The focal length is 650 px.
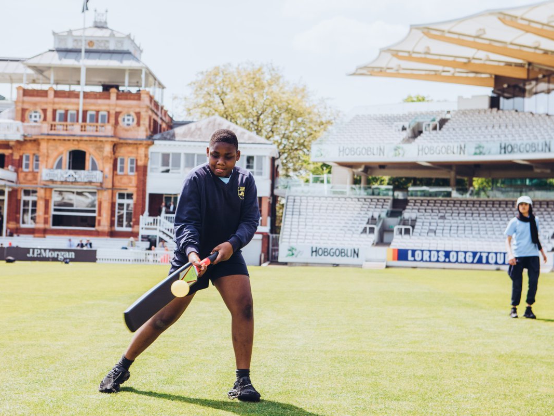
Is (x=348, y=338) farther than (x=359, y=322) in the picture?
No

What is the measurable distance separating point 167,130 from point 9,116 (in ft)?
39.1

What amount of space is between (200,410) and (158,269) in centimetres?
2430

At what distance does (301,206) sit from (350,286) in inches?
954

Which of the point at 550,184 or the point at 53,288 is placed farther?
the point at 550,184

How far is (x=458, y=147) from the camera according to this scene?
132 feet

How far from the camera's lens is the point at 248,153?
4493cm

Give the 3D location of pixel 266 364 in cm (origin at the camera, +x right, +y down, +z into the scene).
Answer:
(-11, 162, 674)

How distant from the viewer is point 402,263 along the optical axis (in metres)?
36.1

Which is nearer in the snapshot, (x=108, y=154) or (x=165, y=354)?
(x=165, y=354)

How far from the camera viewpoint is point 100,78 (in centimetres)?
4870

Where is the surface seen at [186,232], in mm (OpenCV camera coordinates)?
(-740, 197, 5328)

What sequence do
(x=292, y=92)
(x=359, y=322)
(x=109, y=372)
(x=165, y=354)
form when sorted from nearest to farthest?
(x=109, y=372) → (x=165, y=354) → (x=359, y=322) → (x=292, y=92)

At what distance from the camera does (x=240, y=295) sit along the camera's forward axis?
17.5 ft

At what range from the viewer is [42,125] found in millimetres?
45132

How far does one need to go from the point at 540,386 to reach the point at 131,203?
134 ft

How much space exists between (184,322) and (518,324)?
5330 millimetres

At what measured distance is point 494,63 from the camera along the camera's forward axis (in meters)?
44.9

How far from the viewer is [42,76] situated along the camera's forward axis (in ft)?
163

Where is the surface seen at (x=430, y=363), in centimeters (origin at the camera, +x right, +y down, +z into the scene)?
(165, 167, 701)

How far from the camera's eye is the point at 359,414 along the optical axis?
486cm

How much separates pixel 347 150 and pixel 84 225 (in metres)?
18.7

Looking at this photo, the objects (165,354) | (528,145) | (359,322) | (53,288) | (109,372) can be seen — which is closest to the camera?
(109,372)
